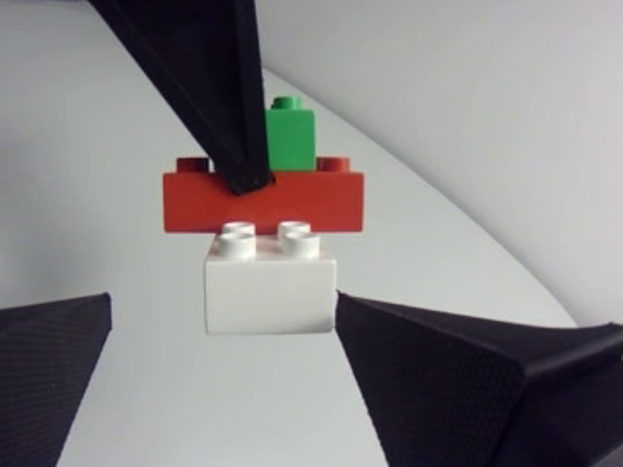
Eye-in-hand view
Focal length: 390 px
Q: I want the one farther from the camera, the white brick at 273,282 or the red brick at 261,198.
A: Of the two, the white brick at 273,282 and the red brick at 261,198, the farther is the red brick.
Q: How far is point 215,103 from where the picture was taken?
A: Relative to the camera, point 215,103 sits at a depth of 4.1 inches.
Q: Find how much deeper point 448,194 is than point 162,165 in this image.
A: The difference in camera distance, point 448,194 minus point 162,165, is 11.4 inches.
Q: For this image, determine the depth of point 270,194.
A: Along the camera's viewing axis, point 270,194 is 4.7 inches out.
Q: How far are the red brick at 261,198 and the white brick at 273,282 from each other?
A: The distance from the red brick at 261,198 to the white brick at 273,282 is 1.3 inches.
